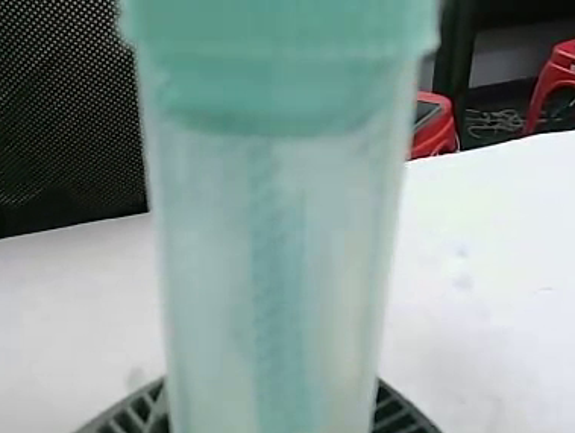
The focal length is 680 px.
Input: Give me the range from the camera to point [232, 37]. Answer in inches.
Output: 2.9 inches
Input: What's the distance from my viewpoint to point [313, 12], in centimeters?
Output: 7.4 centimeters
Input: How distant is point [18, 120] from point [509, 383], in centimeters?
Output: 45.1 centimeters
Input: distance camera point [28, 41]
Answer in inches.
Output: 20.8 inches
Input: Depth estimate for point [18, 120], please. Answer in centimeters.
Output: 58.5 centimeters
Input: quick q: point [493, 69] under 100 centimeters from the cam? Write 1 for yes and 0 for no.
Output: 0
